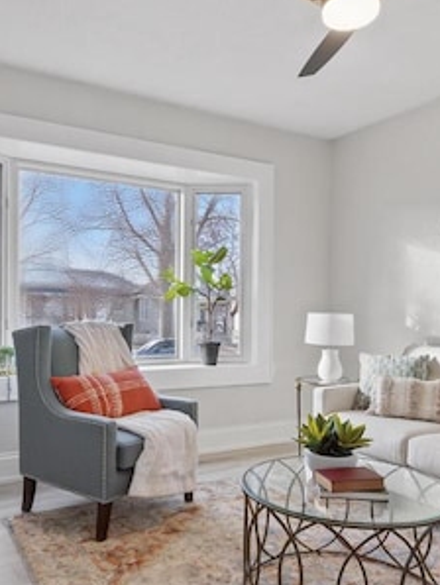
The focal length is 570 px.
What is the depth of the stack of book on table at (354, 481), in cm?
185.1
